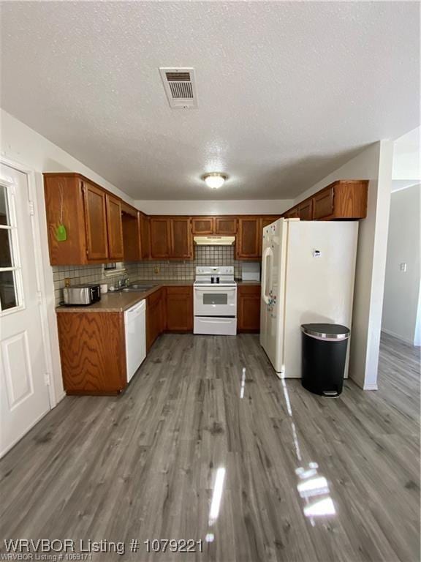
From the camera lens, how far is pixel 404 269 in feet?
11.9

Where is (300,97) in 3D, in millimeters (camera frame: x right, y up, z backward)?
(617, 1252, -1513)

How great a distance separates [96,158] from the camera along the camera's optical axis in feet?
8.15

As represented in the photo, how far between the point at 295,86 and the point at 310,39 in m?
0.31

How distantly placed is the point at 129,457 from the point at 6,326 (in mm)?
1326

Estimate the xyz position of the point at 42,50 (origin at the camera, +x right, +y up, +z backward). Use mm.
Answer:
(-882, 1204, -1158)

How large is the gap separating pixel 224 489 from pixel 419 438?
1.62 m

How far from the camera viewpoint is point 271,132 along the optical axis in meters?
1.94

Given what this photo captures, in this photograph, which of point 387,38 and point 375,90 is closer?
point 387,38

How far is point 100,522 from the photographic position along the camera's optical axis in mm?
1197

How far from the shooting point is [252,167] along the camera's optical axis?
8.88 ft

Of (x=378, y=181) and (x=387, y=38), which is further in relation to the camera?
(x=378, y=181)

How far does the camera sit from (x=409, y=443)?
171 centimetres

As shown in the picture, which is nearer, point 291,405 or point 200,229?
point 291,405

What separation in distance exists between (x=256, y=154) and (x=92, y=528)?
3.13m

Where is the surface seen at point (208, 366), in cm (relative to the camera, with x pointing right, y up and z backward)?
(-2, -111, -286)

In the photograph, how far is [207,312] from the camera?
3930 millimetres

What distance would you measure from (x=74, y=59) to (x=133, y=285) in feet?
10.1

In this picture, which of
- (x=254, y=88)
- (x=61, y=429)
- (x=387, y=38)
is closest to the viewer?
(x=387, y=38)

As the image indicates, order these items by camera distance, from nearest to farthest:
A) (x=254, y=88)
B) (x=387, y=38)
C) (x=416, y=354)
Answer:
1. (x=387, y=38)
2. (x=254, y=88)
3. (x=416, y=354)

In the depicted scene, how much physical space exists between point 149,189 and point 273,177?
1971 millimetres

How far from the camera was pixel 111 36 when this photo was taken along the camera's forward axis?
1089mm

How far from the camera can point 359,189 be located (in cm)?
225
